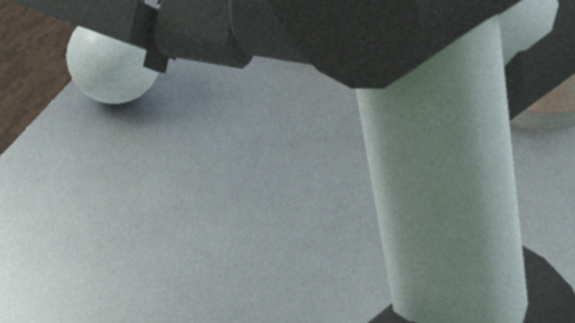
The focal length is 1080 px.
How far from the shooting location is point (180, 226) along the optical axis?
2.203 ft

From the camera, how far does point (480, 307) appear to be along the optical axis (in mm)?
398

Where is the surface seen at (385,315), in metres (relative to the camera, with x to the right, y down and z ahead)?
(0.038, 0.060, 0.421)

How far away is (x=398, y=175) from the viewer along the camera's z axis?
375mm

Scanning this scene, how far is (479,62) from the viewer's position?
1.164ft

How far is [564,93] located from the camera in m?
0.720

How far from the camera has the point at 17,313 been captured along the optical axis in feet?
2.023

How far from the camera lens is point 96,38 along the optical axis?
732mm

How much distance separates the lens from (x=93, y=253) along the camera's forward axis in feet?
2.145

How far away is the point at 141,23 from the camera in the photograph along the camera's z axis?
1.678 feet
